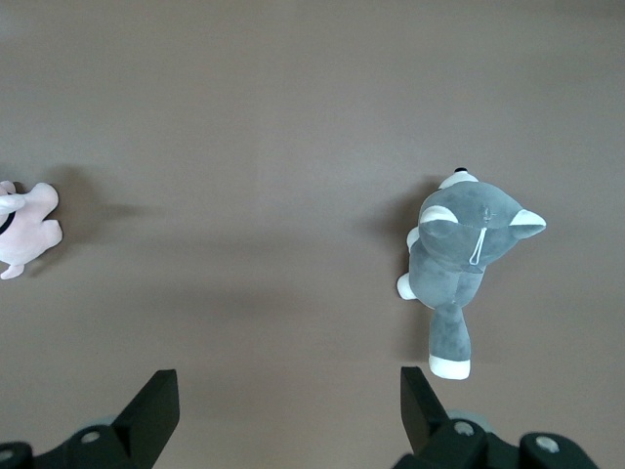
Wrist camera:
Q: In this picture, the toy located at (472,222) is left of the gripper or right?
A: To bring the tool in line with the toy located at (472,222), nudge it right.
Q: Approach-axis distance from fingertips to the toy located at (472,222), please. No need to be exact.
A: To be level with the toy located at (472,222), the gripper must still advance 26 centimetres.
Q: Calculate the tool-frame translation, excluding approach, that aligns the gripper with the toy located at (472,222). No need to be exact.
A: In the gripper frame, pointing the fingers straight at the toy located at (472,222) calls for a shift of 19 centimetres to the right and 4 centimetres up.
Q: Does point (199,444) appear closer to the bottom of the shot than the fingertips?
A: Yes.
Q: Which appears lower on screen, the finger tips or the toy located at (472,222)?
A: The finger tips are lower in the photo.
